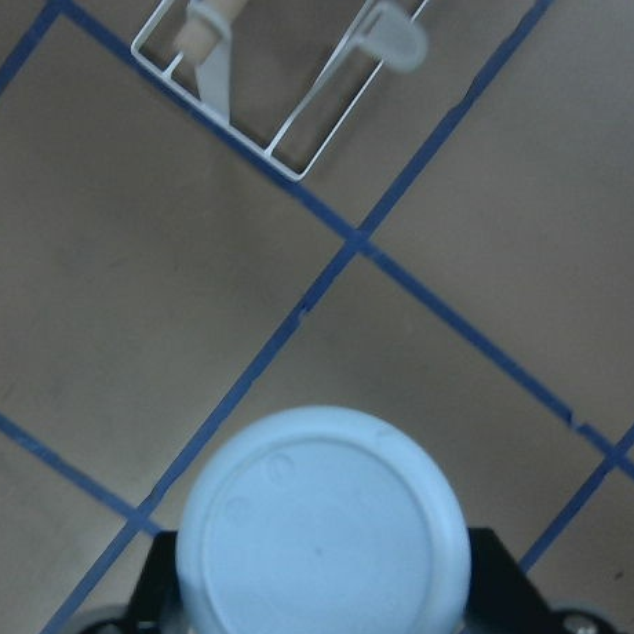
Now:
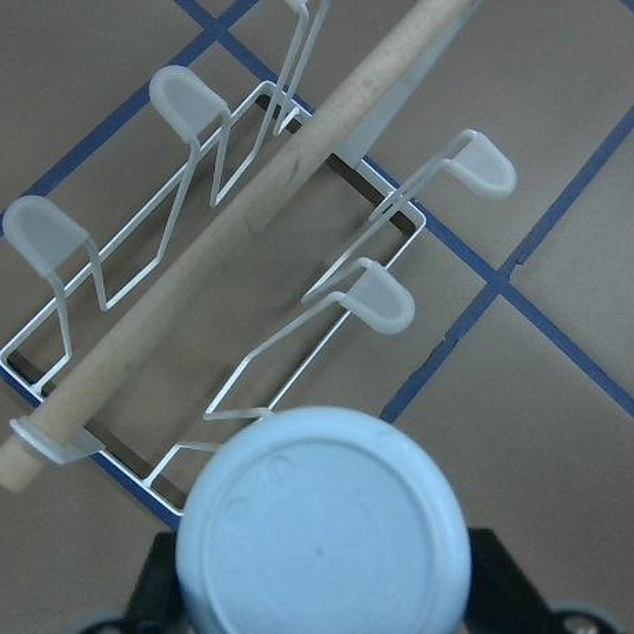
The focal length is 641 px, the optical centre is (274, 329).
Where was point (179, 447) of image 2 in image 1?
[291, 121]
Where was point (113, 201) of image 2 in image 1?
out of view
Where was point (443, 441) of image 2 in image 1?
[528, 107]
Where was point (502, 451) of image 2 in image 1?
[584, 113]
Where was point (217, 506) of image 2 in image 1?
moved
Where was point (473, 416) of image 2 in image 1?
[557, 82]
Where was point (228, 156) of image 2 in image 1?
out of view
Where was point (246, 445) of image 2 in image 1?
moved
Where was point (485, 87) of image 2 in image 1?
out of view
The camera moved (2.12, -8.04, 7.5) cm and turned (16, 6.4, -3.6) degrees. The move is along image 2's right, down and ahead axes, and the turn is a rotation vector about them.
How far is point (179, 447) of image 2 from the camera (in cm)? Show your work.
Same point in image 1: (291, 121)
Lens distortion: small
Corrected for the turn = (291, 121) rotated by (-16, -6.4, 3.6) degrees = (227, 306)
Disparity in y = 306 − 447 = -141 px
Pixels from centre = 306 − 329 = -23 px
Depth = (focal length × move down − pixels from centre × move ahead) / disparity = (641 × (-8.04) − (-23) × 7.5) / (-141) = (-5153.64 − (-172.5)) / (-141) = -4981.14 / (-141) = 35.3 cm
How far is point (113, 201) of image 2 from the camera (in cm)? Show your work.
Same point in image 1: out of view, so can't triangulate
Depth by eye ≈ 37.6 cm
